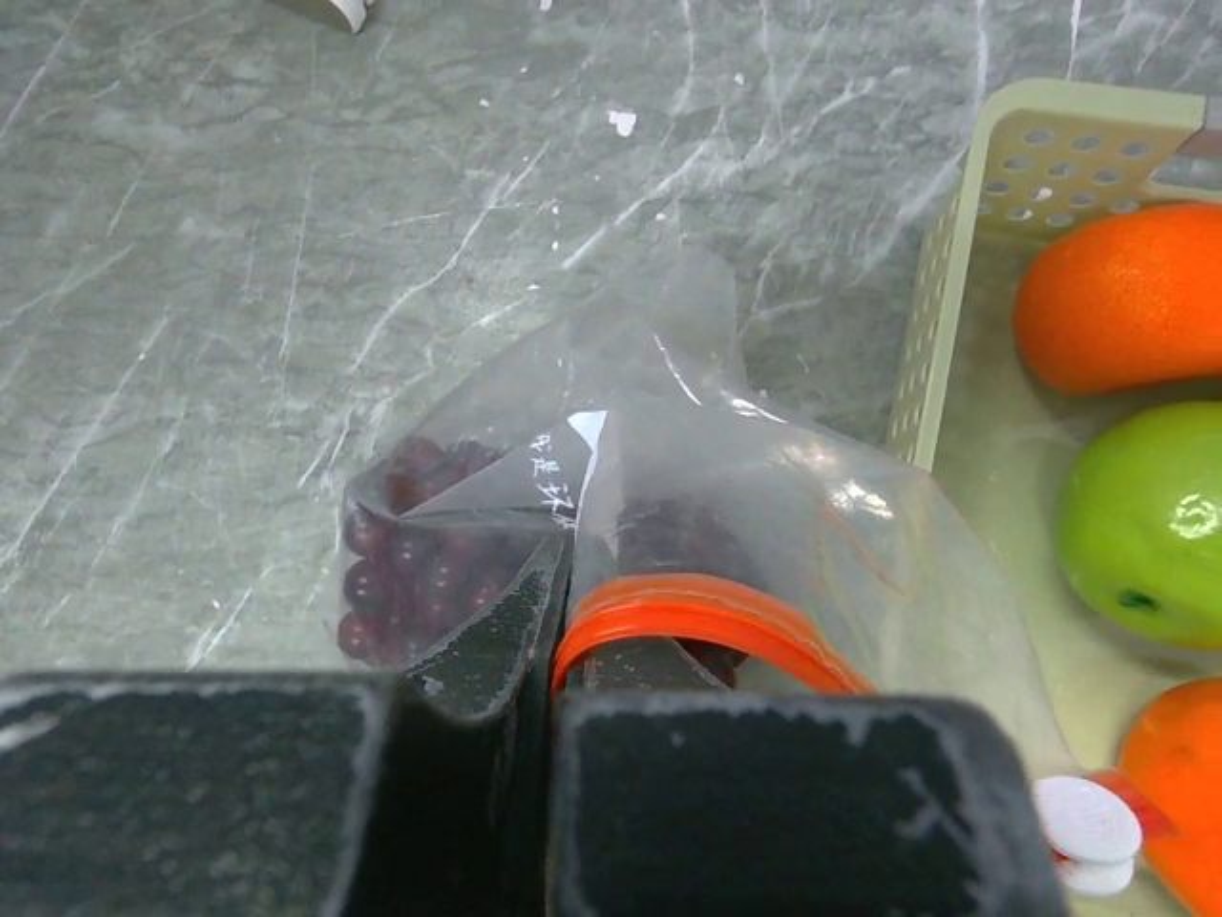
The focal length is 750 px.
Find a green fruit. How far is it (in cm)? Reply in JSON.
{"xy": [1138, 526], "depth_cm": 23.2}
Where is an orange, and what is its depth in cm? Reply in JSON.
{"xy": [1117, 310], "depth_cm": 23.8}
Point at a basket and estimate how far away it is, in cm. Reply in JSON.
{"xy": [1066, 153], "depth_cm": 24.3}
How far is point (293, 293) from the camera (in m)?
0.333
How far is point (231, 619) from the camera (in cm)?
32.4
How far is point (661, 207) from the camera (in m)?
0.320
